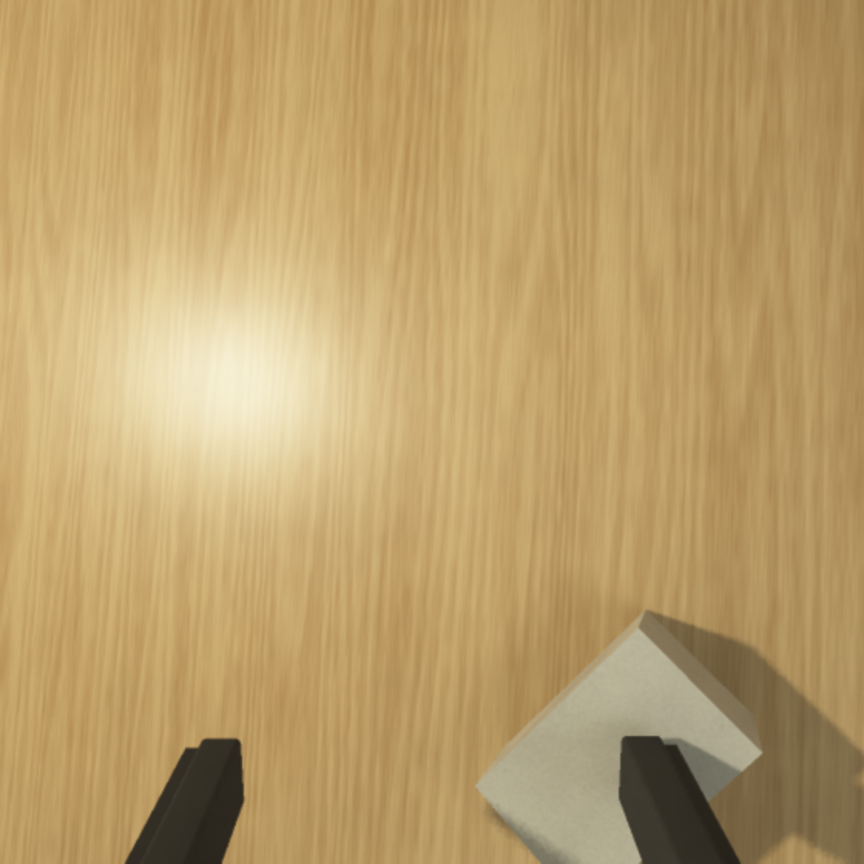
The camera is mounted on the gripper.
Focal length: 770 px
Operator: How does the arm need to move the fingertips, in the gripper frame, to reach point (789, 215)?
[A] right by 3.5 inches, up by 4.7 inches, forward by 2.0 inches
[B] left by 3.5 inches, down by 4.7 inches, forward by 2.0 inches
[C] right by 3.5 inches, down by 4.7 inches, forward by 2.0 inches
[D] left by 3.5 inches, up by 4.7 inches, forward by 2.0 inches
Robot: [A] right by 3.5 inches, up by 4.7 inches, forward by 2.0 inches
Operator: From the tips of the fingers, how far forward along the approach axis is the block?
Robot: 0.3 inches
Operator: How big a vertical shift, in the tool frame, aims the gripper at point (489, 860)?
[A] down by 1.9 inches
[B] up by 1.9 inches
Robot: [A] down by 1.9 inches
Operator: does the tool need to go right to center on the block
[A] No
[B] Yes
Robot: [B] Yes
